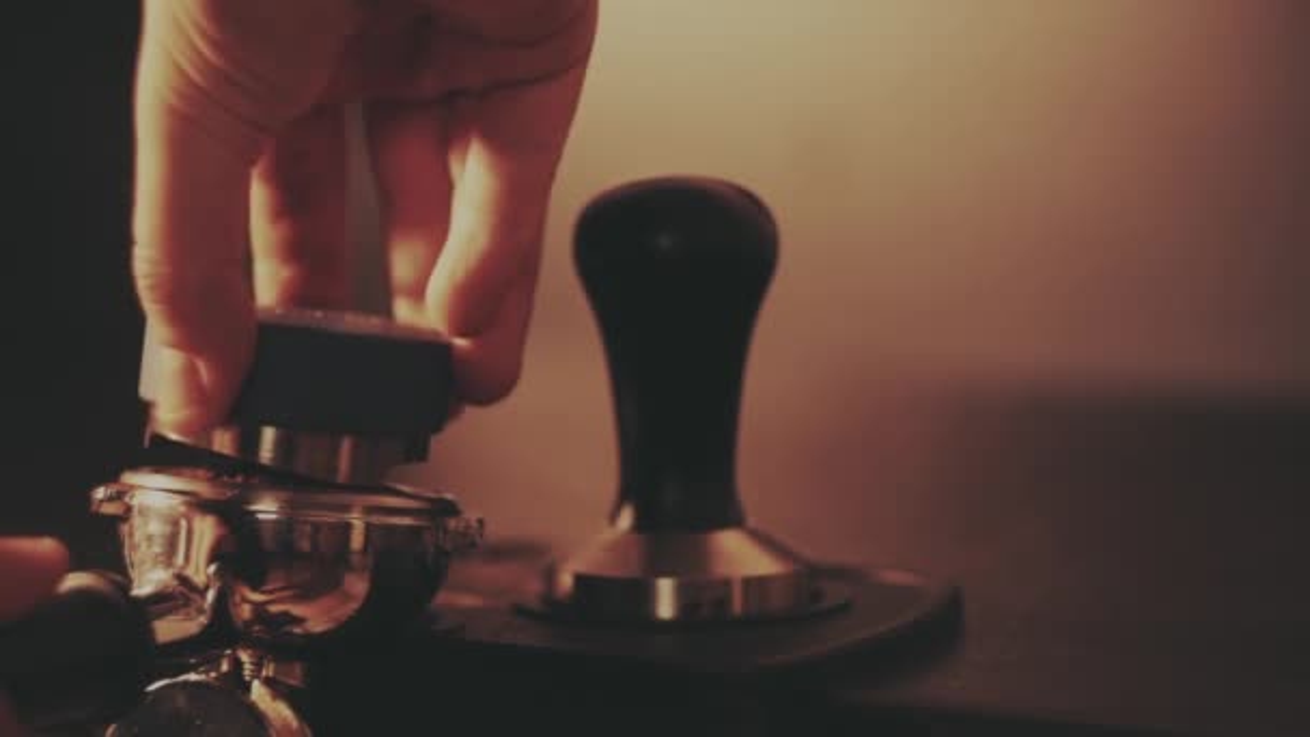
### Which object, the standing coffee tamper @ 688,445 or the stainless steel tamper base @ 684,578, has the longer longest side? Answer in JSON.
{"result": "standing coffee tamper"}

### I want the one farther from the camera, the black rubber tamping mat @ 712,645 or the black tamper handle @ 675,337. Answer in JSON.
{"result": "black tamper handle"}

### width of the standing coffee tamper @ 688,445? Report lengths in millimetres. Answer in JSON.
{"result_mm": 48}

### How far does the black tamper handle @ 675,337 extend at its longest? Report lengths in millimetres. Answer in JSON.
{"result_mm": 76}

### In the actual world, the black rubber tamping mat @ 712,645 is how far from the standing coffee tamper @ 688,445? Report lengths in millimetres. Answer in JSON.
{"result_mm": 76}

